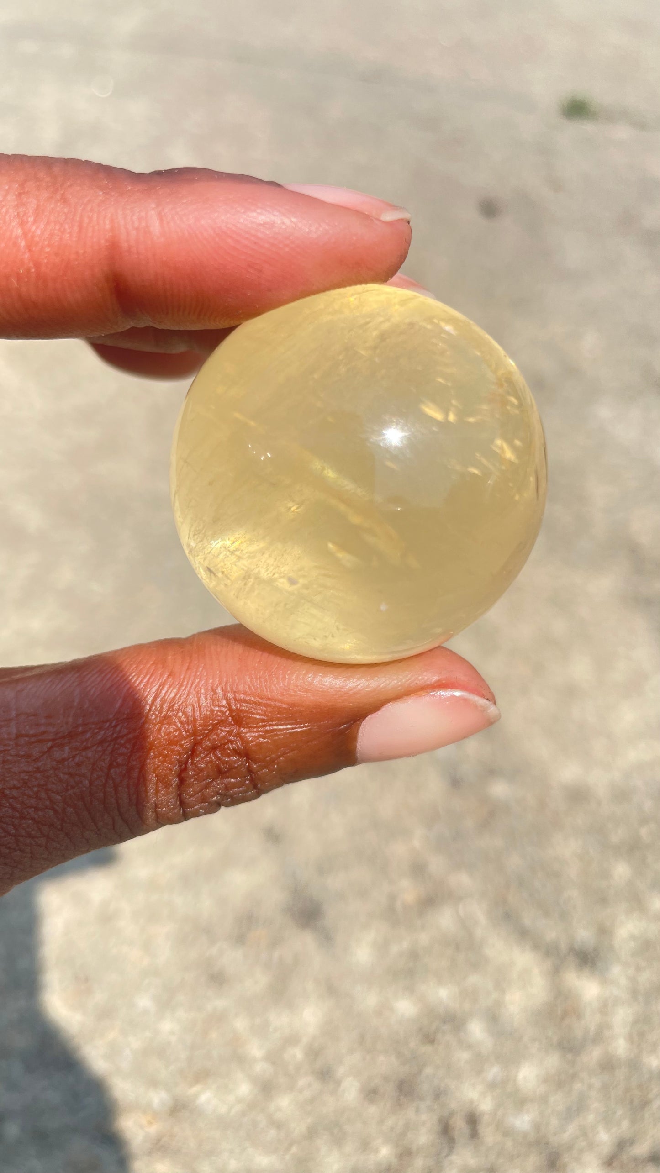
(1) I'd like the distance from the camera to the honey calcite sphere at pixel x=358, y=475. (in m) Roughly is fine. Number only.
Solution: 0.11
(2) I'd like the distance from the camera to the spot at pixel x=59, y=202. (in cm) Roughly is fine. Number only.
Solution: 13
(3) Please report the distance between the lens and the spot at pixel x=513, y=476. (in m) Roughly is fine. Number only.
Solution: 0.12
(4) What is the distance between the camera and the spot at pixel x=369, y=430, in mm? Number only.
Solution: 109
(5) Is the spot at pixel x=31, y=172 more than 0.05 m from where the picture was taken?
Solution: Yes.
